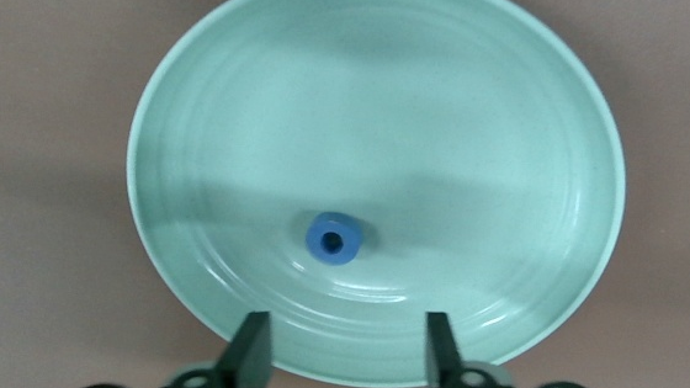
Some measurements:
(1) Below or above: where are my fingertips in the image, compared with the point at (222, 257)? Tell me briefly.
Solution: The fingertips appear below the point at (222, 257) in the image.
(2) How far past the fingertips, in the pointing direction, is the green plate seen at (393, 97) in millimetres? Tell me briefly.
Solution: About 34 mm along the axis.
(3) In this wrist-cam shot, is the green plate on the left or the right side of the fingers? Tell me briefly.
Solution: Right, no doubt.
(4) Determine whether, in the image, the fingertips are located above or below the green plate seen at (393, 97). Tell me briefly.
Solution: In the image, the fingertips are below the green plate seen at (393, 97).
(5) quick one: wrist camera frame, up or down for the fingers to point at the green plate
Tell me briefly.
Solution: Up in the wrist-cam view.
